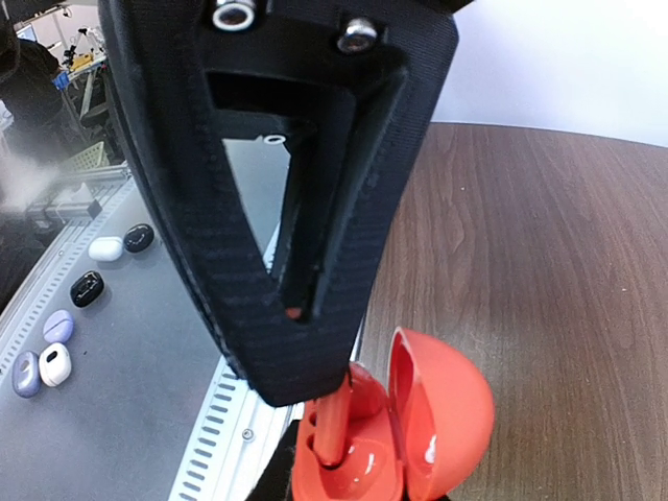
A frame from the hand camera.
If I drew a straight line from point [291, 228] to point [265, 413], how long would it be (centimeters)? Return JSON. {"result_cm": 25.0}
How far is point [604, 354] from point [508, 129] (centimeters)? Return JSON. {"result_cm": 42.9}
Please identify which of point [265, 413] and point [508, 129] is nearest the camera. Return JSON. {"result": "point [265, 413]"}
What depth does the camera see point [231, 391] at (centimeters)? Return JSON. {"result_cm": 29.3}
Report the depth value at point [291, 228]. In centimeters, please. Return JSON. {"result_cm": 7.9}
